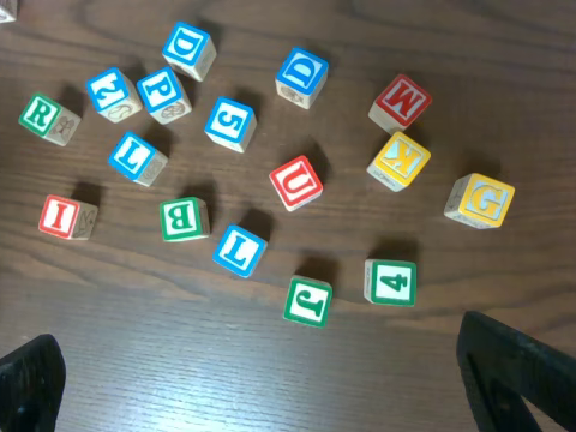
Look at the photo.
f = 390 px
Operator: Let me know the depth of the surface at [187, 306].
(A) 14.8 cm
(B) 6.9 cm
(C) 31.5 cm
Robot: C
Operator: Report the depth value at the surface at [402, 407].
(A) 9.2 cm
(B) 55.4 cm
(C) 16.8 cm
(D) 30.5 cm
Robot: D
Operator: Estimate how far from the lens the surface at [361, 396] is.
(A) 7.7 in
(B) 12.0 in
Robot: B
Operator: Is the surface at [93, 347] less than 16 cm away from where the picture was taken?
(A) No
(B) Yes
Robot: A
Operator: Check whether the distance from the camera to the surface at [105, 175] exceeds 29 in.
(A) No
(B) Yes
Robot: A
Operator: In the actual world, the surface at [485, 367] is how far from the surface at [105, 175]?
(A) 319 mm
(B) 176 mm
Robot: A
